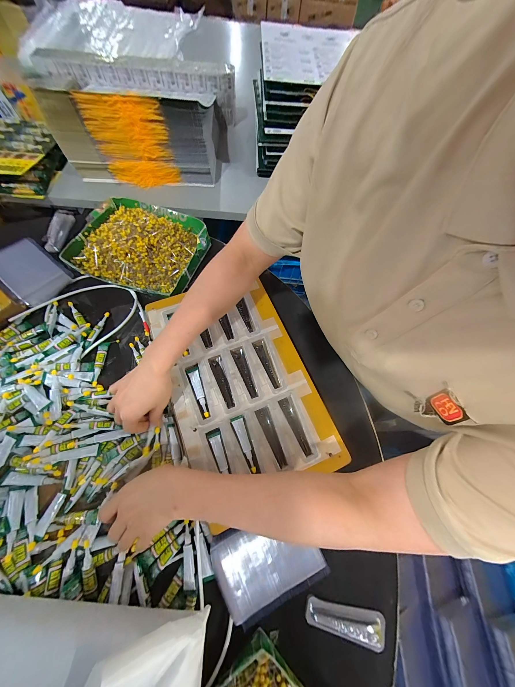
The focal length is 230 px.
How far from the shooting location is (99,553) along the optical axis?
31.4 cm

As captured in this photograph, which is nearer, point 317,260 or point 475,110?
point 475,110

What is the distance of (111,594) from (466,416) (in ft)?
1.50

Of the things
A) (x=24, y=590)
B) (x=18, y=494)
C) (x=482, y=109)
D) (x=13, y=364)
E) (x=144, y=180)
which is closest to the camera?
(x=482, y=109)

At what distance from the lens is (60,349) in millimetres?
406

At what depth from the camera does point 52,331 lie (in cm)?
42.6

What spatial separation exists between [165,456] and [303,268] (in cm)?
35.2

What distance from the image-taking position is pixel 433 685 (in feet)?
1.30

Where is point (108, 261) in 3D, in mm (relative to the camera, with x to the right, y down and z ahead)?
(-314, -174, 480)

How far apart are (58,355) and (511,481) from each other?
1.896 feet

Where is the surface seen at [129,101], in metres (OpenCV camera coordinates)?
(-0.271, -0.509, 0.480)

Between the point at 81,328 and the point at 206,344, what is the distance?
0.806 ft

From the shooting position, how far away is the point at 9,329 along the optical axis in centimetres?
42.7

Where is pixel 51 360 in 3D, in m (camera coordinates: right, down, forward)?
(-0.360, 0.030, 0.396)

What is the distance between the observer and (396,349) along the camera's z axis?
0.716 feet

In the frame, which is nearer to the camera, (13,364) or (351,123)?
(351,123)

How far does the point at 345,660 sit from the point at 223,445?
11.90 inches

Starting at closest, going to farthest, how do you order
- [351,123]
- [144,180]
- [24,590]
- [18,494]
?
[351,123] < [24,590] < [18,494] < [144,180]

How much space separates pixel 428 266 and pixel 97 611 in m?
0.50

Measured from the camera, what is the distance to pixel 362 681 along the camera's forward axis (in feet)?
0.93

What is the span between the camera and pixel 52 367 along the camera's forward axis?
15.32 inches

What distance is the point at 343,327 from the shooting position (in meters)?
0.29

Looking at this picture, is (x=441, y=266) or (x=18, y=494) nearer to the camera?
(x=441, y=266)
